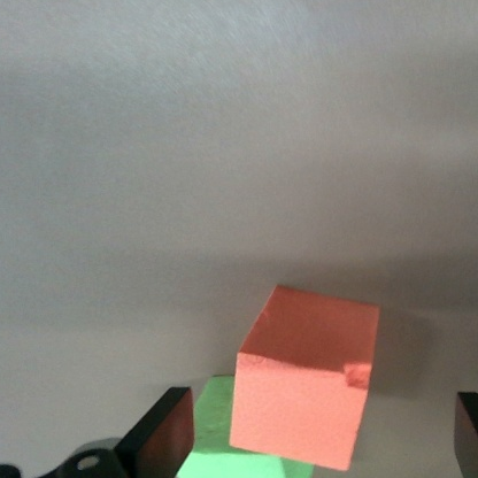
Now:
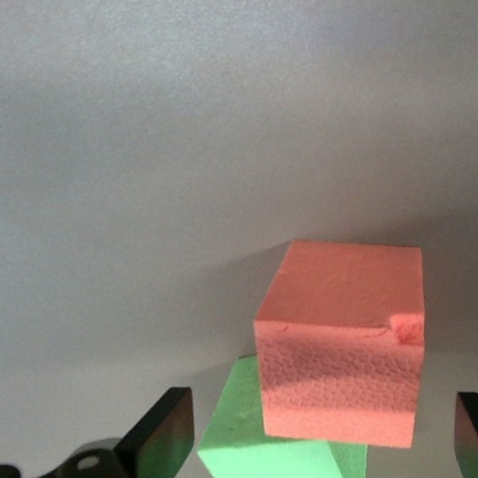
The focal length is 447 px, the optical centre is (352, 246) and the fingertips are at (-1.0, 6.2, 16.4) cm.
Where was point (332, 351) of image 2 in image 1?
[295, 384]
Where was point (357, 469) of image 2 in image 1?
out of view
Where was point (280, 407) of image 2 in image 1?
[246, 424]
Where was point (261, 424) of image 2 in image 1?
[227, 436]
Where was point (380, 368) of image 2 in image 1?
[331, 402]
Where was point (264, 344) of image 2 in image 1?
[242, 371]
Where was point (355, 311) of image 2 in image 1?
[317, 355]
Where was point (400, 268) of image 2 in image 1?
[359, 322]
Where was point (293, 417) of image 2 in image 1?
[255, 434]
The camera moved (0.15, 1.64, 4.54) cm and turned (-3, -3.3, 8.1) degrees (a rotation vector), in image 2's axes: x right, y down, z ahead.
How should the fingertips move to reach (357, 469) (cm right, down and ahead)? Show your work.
In image 1: out of view, so can't triangulate
Estimated depth ≈ 21.6 cm
Right of the camera = (x − centre x) × depth / focal length = (357 − 352) × 21.6 / 447 = 0.2 cm
Down from the camera = (y − centre y) × depth / focal length = (469 − 246) × 21.6 / 447 = 10.8 cm
From the fingertips = (right, down, depth) − fingertips = (0.2, 10.8, 21.6) − (-1.0, 6.2, 16.4) = (1.2, 4.6, 5.2) cm
Would the fingertips close on that exact spot? no
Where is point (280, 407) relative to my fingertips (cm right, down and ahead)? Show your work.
In image 1: (246, 424)
Lens distortion: small
Without the rotation = (246, 424) rotated by (3, 3.3, -8.1) degrees = (298, 407)
Parallax in x = 298 − 280 = 18 px
Pixels from centre = 298 − 352 = -54 px
Depth = (focal length × move right − pixels from centre × move ahead) / parallax = (447 × 0.15 − (-54) × 4.54) / 18 = (67.05 − (-245.16)) / 18 = 312.21 / 18 = 17.3 cm
Right of the camera = (x − centre x) × depth / focal length = (280 − 352) × 17.3 / 447 = -2.8 cm
Down from the camera = (y − centre y) × depth / focal length = (407 − 246) × 17.3 / 447 = 6.2 cm
From the fingertips = (right, down, depth) − fingertips = (-2.8, 6.2, 17.3) − (-1.0, 6.2, 16.4) = (-1.8, 0.0, 0.9) cm
Would the fingertips close on that exact spot? maybe
